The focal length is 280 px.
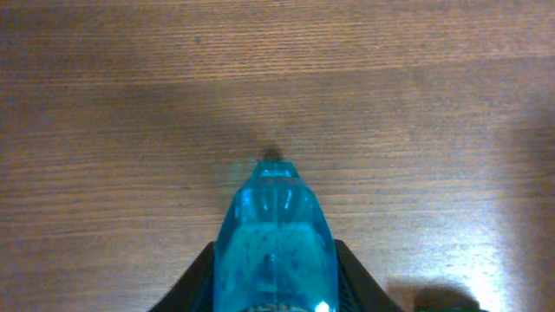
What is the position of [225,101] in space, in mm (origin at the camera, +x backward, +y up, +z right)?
(-202, 39, -38)

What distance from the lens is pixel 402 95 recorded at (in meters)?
0.20

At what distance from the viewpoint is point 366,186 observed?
0.665 ft

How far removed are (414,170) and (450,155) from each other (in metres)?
0.03

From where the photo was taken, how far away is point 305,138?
202mm

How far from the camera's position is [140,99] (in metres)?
0.20

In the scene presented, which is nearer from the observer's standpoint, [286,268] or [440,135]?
[286,268]

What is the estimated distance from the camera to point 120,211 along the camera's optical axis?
8.19 inches

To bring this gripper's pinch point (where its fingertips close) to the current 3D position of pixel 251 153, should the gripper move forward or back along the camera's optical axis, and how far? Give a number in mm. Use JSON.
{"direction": "forward", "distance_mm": 109}

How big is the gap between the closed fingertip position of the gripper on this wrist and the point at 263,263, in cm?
2.6

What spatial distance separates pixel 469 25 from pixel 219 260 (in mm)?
226

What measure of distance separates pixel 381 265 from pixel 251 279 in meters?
0.17

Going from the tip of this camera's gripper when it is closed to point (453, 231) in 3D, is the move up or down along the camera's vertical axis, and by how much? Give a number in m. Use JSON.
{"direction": "down", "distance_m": 0.021}

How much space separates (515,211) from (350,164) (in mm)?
124

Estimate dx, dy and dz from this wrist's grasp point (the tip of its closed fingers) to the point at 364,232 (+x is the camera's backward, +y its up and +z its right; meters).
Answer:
(-0.109, -0.022, 0.064)

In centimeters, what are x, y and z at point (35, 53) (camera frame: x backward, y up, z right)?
(-20.4, 7.6, -17.9)

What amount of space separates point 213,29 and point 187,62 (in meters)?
0.03

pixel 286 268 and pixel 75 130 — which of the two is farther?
pixel 75 130

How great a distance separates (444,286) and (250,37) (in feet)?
0.75

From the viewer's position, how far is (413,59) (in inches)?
7.77

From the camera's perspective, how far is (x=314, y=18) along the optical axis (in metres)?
0.20

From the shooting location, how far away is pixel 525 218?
0.660 feet

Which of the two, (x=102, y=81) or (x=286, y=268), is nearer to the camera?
(x=286, y=268)

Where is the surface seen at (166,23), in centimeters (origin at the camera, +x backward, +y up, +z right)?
(-20.1, 9.6, -8.1)

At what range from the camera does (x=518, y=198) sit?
0.20 meters
